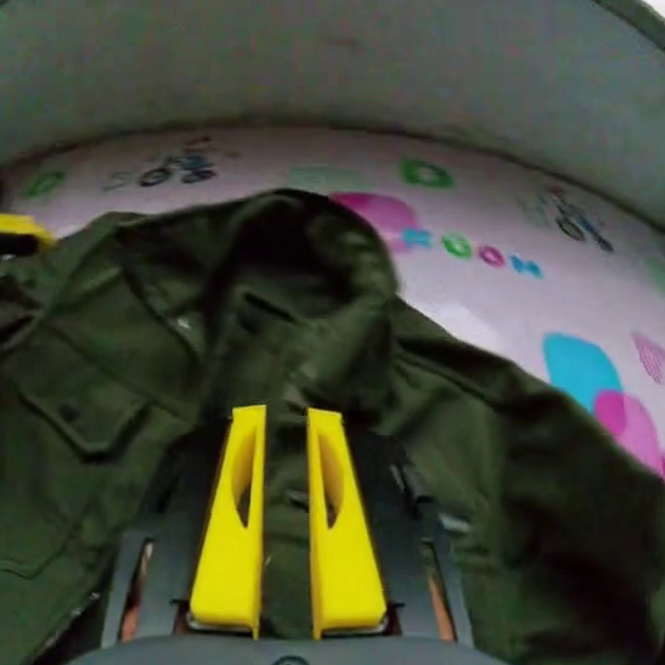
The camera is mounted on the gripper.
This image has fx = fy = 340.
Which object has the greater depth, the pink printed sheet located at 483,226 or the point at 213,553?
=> the pink printed sheet located at 483,226
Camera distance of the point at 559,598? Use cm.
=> 16.4 centimetres
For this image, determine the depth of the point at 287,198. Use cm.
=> 30.7 centimetres
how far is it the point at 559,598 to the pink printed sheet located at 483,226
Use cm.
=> 40.5 centimetres
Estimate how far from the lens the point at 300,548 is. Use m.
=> 0.189 metres
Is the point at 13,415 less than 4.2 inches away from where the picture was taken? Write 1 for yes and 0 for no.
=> 0
